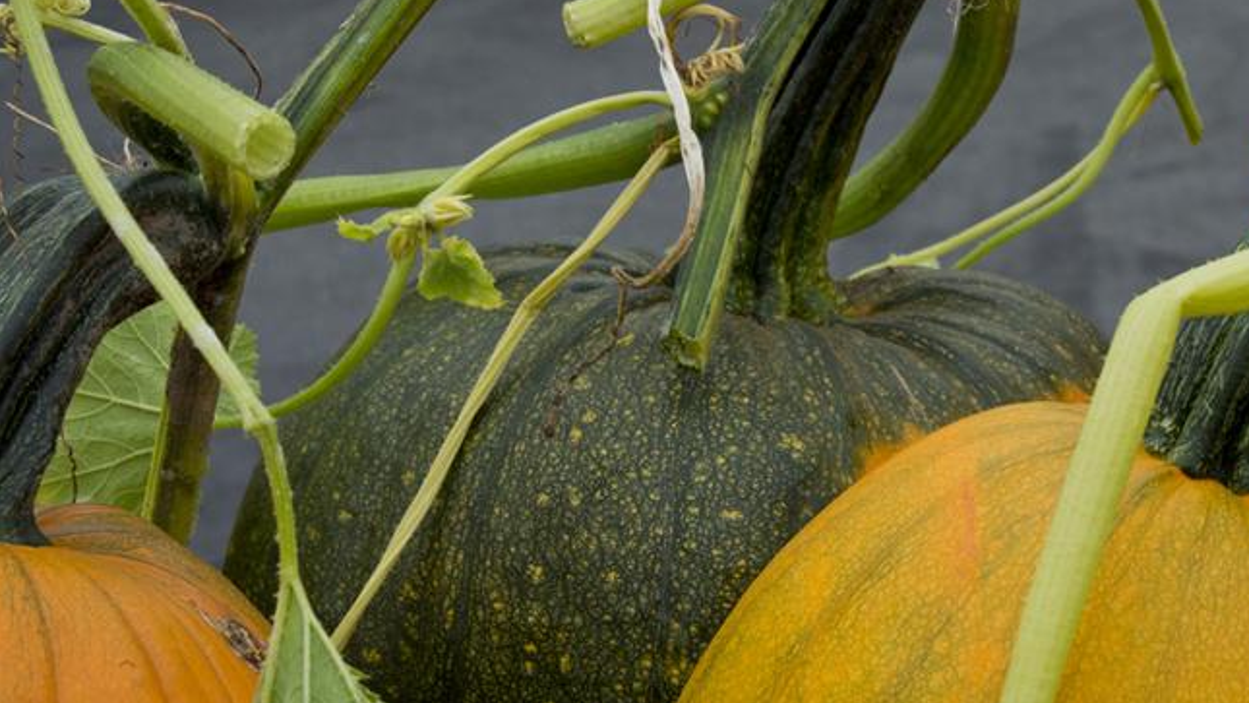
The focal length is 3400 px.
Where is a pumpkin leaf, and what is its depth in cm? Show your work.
Location: (122, 413)
Edges: (53, 504), (173, 312)
Apparent size = sqrt((173 - 53)^2 + (504 - 312)^2) = 226 px
Actual size: about 9.0 cm
Depth = focal length * actual size / apparent size = 3400 * 9.0 / 226 = 135.4 cm
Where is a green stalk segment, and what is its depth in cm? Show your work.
Location: (188, 109)
Edges: (90, 62), (289, 155)
Apparent size = sqrt((289 - 90)^2 + (155 - 62)^2) = 220 px
Actual size: about 7.0 cm
Depth = focal length * actual size / apparent size = 3400 * 7.0 / 220 = 108.2 cm
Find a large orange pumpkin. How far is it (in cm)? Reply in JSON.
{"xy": [1174, 549], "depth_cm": 105.3}
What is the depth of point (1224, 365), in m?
1.09
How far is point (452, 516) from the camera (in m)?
1.28
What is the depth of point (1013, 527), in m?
1.07
